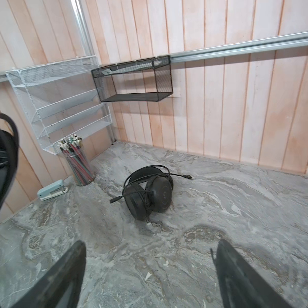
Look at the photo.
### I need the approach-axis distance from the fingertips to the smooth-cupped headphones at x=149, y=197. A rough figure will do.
32 cm

